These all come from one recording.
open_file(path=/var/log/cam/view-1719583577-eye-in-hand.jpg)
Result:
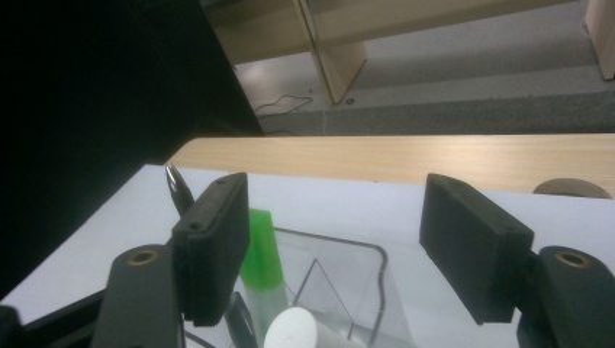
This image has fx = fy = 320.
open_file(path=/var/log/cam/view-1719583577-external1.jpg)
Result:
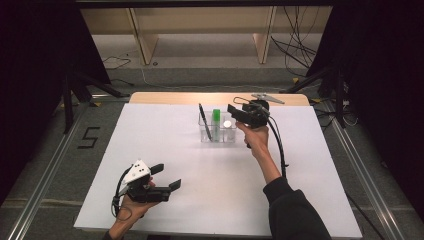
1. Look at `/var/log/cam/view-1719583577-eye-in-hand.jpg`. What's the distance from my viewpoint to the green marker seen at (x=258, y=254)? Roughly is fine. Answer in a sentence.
It's 6 inches away.
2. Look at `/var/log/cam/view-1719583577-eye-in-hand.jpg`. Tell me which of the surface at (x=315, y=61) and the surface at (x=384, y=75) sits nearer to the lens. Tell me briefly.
Looks like the surface at (x=315, y=61).
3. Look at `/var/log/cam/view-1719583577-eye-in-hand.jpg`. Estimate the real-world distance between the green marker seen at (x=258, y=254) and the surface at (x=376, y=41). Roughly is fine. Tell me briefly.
Straight line: 94 inches.
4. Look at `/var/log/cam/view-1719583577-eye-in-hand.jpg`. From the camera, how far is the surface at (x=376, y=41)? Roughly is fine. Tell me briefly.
Depth: 89 inches.
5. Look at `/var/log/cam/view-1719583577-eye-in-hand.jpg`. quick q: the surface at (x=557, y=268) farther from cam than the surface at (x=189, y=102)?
no
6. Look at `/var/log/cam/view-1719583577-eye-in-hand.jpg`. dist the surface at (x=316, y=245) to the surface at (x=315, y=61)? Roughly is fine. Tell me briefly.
Straight line: 58 inches.
